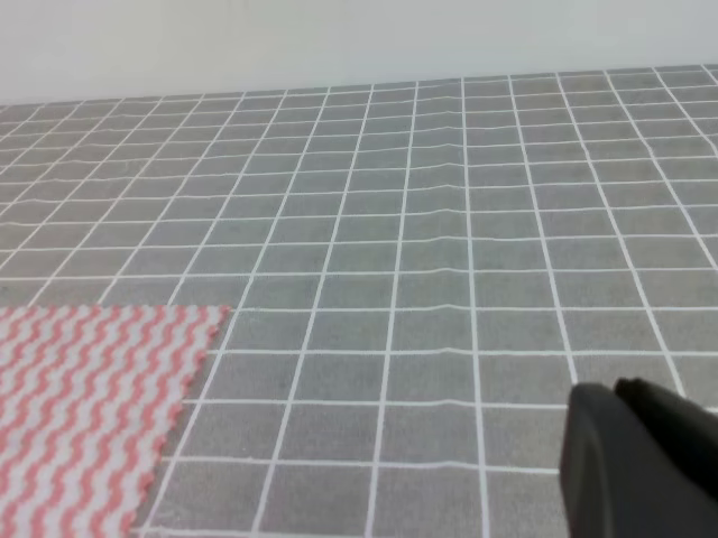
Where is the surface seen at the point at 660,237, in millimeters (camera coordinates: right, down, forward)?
(198, -32, 433)

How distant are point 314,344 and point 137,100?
1.685 feet

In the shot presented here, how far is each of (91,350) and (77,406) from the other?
0.156 feet

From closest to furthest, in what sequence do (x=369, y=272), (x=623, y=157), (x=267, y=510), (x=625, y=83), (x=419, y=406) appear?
(x=267, y=510)
(x=419, y=406)
(x=369, y=272)
(x=623, y=157)
(x=625, y=83)

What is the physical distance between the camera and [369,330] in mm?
385

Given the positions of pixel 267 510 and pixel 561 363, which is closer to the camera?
pixel 267 510

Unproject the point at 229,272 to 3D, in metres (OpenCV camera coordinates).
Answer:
(-0.077, -0.010, 0.450)

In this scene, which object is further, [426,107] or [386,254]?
[426,107]

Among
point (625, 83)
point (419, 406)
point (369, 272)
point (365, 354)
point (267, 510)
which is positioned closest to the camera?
point (267, 510)

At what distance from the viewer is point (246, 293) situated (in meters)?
0.43

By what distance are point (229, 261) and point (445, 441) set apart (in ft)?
0.70

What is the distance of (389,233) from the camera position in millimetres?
471

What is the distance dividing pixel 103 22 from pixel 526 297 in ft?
1.83

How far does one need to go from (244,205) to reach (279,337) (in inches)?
6.88

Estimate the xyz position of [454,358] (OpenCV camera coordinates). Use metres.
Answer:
(0.057, 0.037, 0.358)

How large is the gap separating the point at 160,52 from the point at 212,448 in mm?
539

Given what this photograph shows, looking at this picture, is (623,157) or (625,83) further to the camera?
(625,83)

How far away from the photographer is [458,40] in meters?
0.69

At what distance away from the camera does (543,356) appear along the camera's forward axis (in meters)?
0.35

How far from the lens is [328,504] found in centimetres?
28.9

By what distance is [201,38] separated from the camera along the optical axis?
2.349ft

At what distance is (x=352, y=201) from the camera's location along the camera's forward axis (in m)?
0.52

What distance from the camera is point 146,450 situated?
1.062 feet
